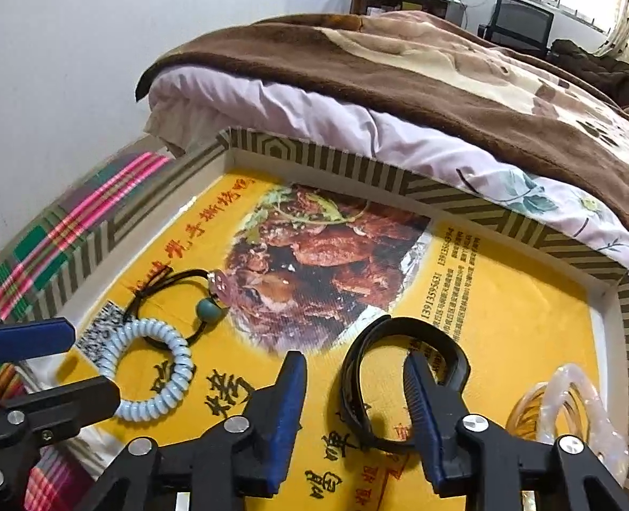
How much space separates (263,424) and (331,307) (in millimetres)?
96

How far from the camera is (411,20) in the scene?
1186mm

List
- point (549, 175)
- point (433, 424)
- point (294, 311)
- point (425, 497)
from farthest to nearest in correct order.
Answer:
point (549, 175), point (294, 311), point (425, 497), point (433, 424)

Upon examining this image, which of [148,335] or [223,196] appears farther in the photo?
[223,196]

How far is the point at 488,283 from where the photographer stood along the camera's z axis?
0.183 metres

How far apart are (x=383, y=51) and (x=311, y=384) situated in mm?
758

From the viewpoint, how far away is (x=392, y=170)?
212 millimetres

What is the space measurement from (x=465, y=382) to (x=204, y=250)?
0.166m

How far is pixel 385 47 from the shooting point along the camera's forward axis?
0.654m

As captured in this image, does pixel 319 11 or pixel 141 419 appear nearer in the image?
pixel 141 419

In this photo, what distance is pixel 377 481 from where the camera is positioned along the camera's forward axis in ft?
0.368

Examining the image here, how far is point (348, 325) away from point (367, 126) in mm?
366

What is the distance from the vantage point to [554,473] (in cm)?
5.0

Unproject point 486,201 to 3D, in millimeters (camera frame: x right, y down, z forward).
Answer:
(110, -37, 191)

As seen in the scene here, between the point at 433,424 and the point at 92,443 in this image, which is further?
the point at 92,443

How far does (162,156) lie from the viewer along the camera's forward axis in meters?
0.292

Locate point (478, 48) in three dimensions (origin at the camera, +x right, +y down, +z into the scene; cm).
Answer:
(55.1, -75.6, 89.4)

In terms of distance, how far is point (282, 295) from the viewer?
0.580ft

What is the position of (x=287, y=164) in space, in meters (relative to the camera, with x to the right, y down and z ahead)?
(-0.022, -0.070, 0.247)

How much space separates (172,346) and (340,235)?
12.0 cm

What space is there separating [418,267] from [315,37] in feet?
2.174

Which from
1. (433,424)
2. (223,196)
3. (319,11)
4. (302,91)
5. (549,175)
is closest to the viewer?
(433,424)

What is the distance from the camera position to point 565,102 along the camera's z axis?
2.346 feet
